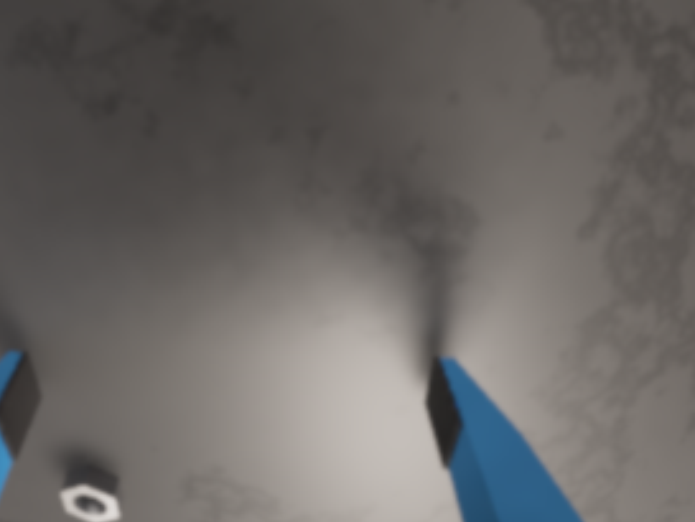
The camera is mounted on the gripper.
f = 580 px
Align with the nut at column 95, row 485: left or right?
left
